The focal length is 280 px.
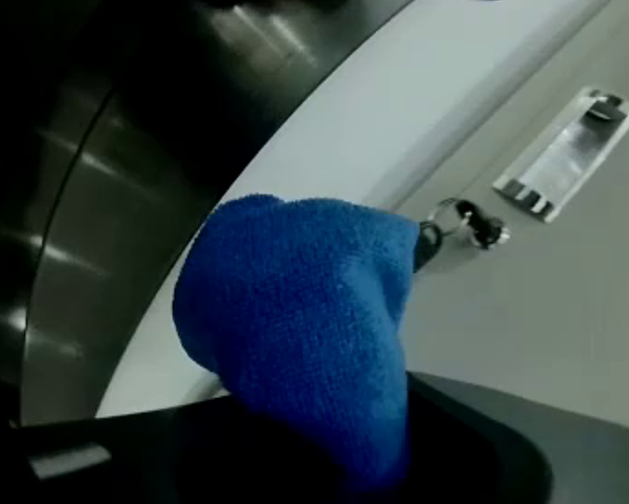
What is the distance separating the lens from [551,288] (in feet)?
0.344

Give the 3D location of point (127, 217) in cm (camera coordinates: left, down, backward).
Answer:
(11.4, -2.0, -15.9)

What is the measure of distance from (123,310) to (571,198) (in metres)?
0.302

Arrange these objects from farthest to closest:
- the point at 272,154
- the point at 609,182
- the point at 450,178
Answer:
the point at 272,154
the point at 450,178
the point at 609,182

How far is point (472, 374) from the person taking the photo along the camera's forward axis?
0.390 ft

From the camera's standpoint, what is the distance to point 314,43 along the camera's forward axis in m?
0.124

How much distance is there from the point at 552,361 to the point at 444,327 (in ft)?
0.194

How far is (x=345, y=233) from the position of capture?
2.81 inches

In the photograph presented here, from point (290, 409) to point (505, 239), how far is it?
0.138 m

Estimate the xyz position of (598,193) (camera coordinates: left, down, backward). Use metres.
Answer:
(-0.149, -0.031, -0.098)

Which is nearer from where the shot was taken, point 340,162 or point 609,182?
point 609,182

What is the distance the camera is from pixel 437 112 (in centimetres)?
20.5

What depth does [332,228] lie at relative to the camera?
2.82 inches

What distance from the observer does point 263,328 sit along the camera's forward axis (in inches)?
2.66

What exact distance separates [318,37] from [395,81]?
0.088 meters

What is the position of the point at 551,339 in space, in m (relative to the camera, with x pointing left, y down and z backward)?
(-0.108, 0.044, -0.097)

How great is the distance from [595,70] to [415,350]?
0.238 meters

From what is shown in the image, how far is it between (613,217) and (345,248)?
14.4 cm

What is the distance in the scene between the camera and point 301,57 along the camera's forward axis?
128 mm

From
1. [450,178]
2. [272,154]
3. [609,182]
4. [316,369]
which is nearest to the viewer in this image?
[316,369]

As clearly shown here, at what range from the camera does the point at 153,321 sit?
24.2cm

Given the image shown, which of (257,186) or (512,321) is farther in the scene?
(257,186)

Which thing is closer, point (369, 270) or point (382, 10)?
point (369, 270)
